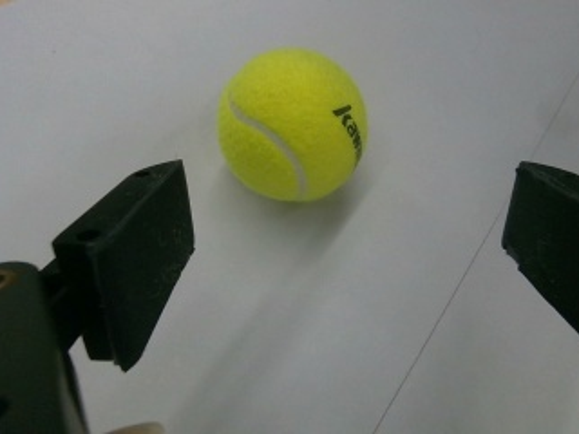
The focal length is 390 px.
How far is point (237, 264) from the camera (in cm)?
17.6
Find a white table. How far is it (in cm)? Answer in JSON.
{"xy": [446, 73], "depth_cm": 26.2}
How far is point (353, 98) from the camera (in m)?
0.159
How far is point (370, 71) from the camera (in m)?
0.250
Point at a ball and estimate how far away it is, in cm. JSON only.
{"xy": [292, 125], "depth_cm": 14.6}
